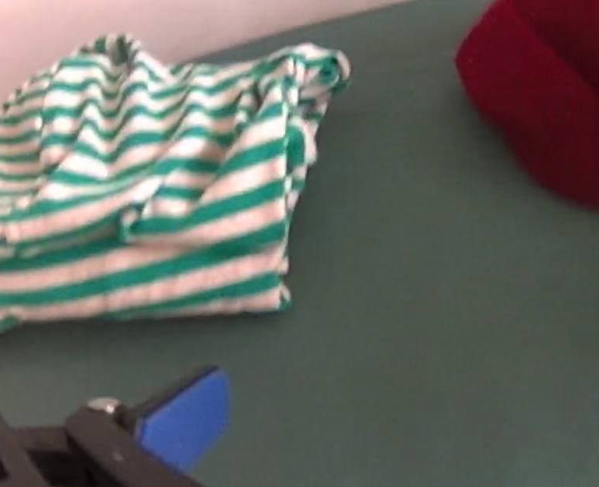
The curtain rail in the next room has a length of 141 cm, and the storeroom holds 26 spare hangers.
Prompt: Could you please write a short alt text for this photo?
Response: A crumpled green-and-white striped cloth and a dark red item on a dark green surface, with a blue-tipped gripper in the corner.

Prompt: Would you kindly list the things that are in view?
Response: A green-and-white striped cloth, a dark red soft-looking item, a dark green surface, a pale area behind it, and part of a black gripper with a blue tip.

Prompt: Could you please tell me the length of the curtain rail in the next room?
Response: It is 141 cm.

Prompt: please estimate depth for the crumpled green-and-white striped garment located at (114, 173)
Roughly is fine. Reply in plain English.
Response: From where the picture was taken, the crumpled green-and-white striped garment located at (114, 173) is about 288 millimeters away.

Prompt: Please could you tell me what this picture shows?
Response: It shows a rumpled striped cloth lying on a dark green surface, with a dark red item at the upper right and a black and blue gripper part at the lower left.

